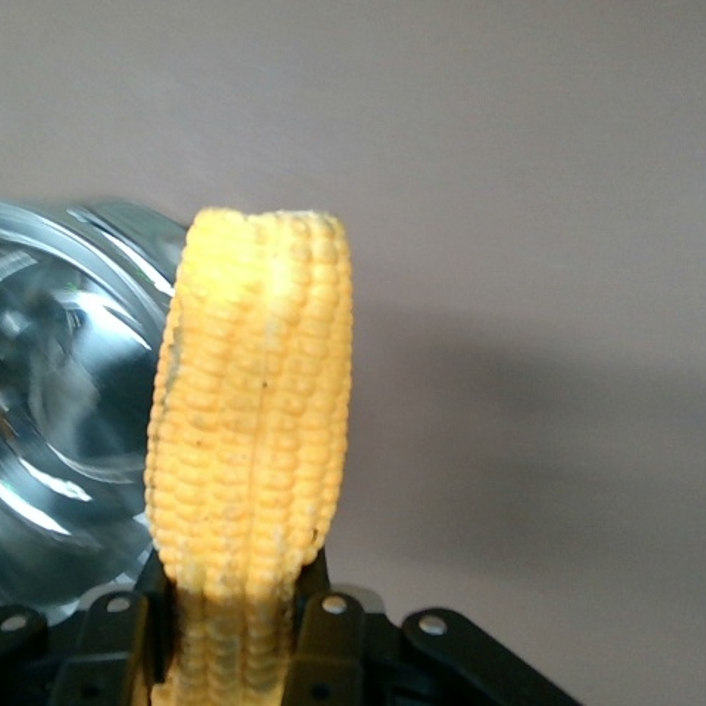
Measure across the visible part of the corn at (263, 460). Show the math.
True size ≈ 4.6 cm
Opposite edges: (147, 451), (342, 467)
Size in the image = sqrt((342 - 147)^2 + (467 - 451)^2) = 196 px
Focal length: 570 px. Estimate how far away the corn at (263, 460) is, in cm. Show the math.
Depth = focal length * true size / size in the image = 570 * 4.6 / 196 = 13.4 cm
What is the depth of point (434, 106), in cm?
33.7
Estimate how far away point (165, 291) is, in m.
0.249
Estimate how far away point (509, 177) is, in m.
0.336
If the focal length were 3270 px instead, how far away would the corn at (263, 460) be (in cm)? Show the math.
Depth = focal length * true size / size in the image = 3270 * 4.6 / 196 = 76.7 cm
